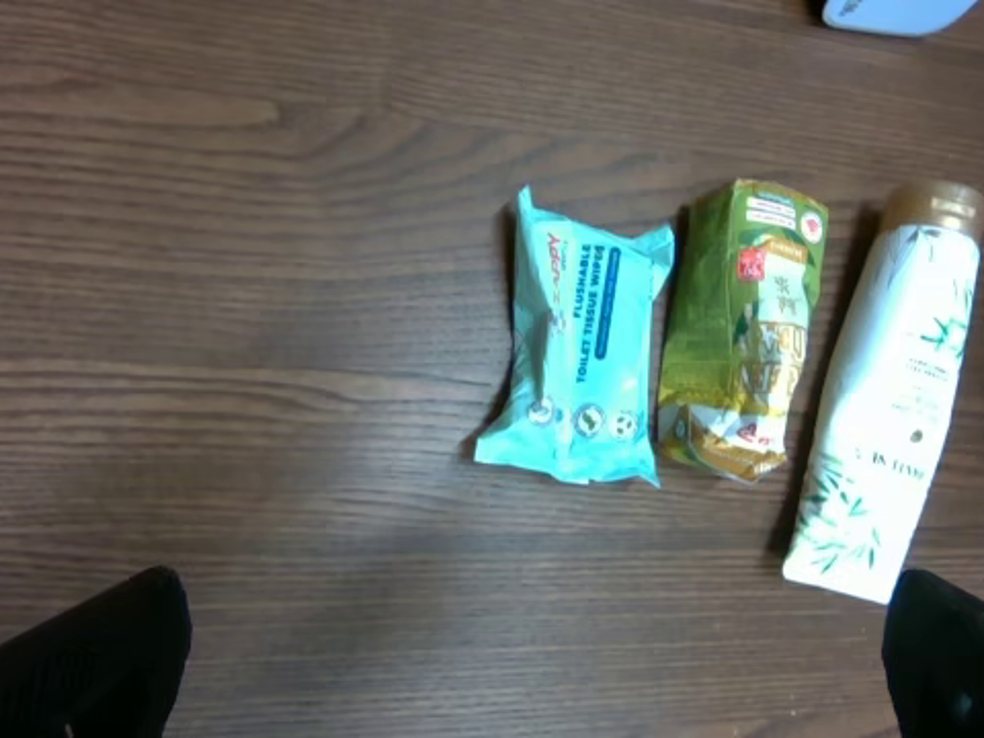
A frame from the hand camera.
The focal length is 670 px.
The teal packet at (x=570, y=429) — left of the gripper or not?
A. No
B. Yes
A
How far does the hand need to go straight ahead to be even with the teal packet at (x=570, y=429)?
A. 97 millimeters
B. 173 millimeters
C. 55 millimeters
B
